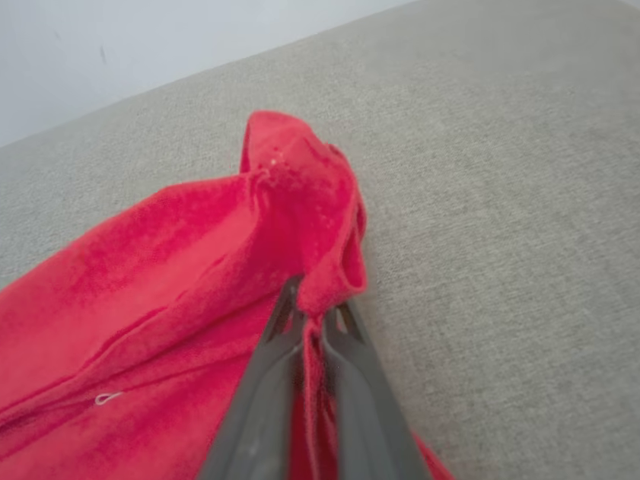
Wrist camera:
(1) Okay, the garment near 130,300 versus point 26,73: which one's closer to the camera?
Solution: The garment near 130,300
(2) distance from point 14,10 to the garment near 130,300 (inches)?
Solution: 16.8 in
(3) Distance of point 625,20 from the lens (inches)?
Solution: 8.7 in
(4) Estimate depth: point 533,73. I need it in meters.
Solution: 0.195 m
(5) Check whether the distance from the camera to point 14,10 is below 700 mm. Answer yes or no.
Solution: Yes
